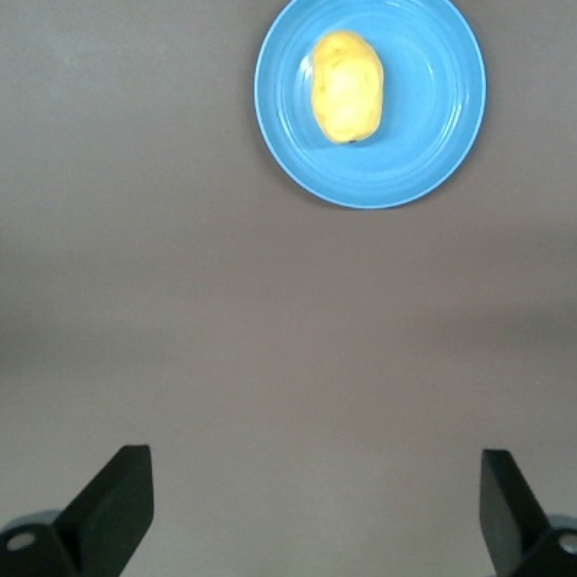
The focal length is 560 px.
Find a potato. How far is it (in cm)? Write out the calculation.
Pixel: (346, 64)
Edge pixels: (347, 31), (347, 142)
Apparent size = 142 - 31 = 111 px
Actual size ~ 9.0 cm
Distance = focal length * actual size / apparent size = 560 * 9.0 / 111 = 45.4 cm
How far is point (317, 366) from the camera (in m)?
0.568
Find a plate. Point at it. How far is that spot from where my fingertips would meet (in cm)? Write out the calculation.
Where the fingertips would meet: pixel (321, 461), depth ~ 16.4 cm
Plate: pixel (422, 39), depth ~ 48.8 cm
Forward = object depth - fingertip depth = 48.8 - 16.4 = 32.4 cm
Right of the fingertips ~ 6.8 cm
Down from the fingertips ~ -25.1 cm
Straight-line distance = sqrt(forward**2 + right**2 + down**2) = sqrt(32.4**2 + 6.8**2 + (-25.1)**2) = 41.5 cm
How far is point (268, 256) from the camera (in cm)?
54.1
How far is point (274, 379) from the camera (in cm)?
57.2
